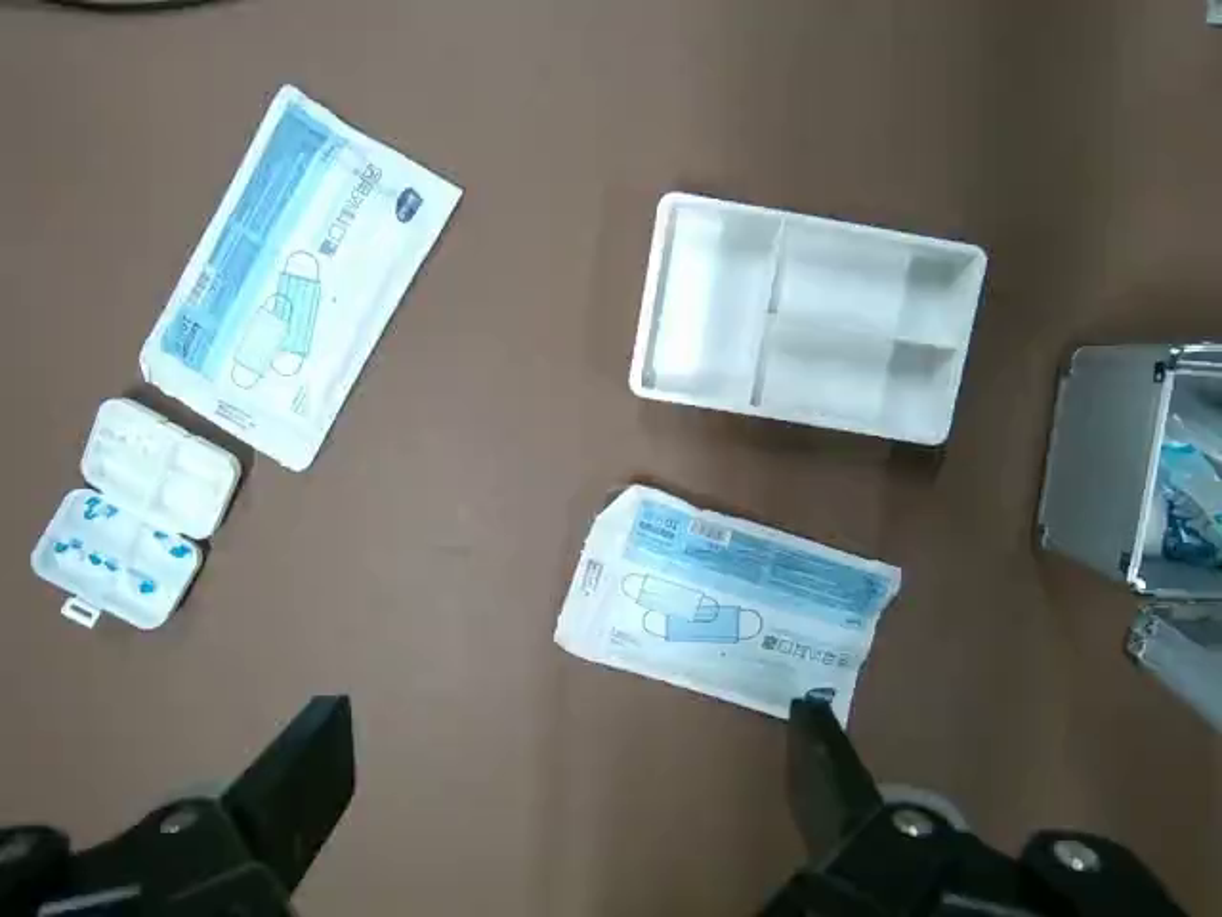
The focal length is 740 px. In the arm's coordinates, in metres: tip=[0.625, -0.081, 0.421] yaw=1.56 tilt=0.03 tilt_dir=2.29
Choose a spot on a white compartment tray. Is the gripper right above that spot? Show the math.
White compartment tray: pixel (787, 316)
Where the gripper would land: (602, 475)
Error right in the image ≈ 0.139 m
Error up in the image ≈ 0.121 m
Image right, in the arm's axes = (cos(yaw), sin(yaw)) = (cos(1.56), sin(1.56)) = (0.011, 1.000)
Image up, in the arm's axes = (-sin(yaw), cos(yaw)) = (-1.000, 0.011)
Move = error right · image right + error up · image up = 0.139 · (0.011, 1.000) + 0.121 · (-1.000, 0.011) = (-0.119, 0.140) m
Target = tip + move = (0.625, -0.081) + (-0.119, 0.140) = (0.506, 0.059) m
Length of the move = √((-0.119)² + 0.140²) = 0.184 m
Lined up (within 0.02 m)? 0.184 ≥ 0.02, so no
